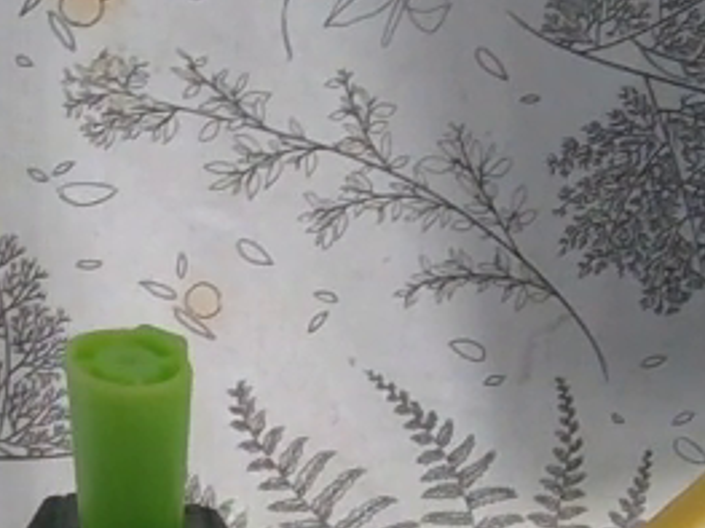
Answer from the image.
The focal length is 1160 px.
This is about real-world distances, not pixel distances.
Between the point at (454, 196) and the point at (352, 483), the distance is 0.06 m.
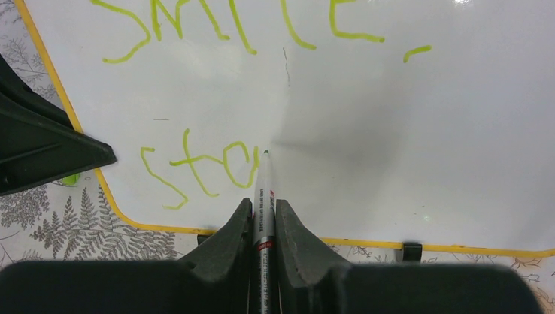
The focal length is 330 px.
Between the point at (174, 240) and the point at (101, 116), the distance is 0.13 m.
